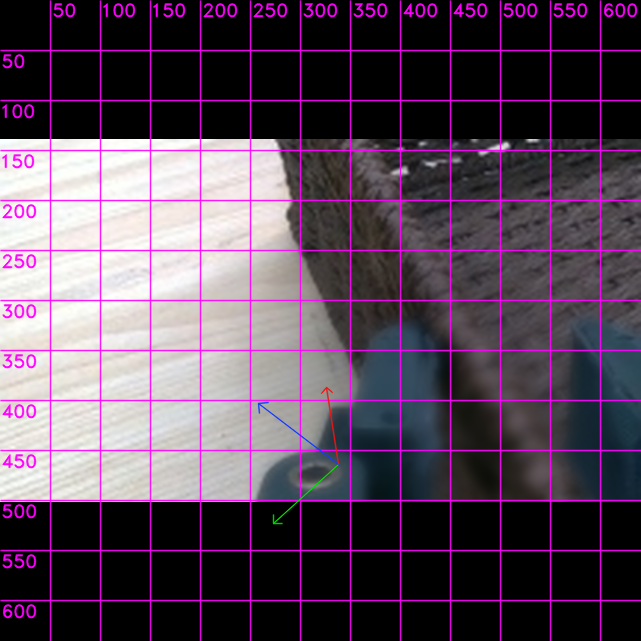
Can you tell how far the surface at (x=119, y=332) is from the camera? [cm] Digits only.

26.6

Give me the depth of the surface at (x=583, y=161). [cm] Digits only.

26.5

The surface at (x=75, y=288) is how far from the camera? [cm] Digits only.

28.5

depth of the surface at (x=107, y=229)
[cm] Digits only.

30.5

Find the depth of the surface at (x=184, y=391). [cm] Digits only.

24.3

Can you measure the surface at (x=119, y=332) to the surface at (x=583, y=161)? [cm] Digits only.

20.4

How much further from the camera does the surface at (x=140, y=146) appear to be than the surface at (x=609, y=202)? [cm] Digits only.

9.1

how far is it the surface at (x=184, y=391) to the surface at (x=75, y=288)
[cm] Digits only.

7.6

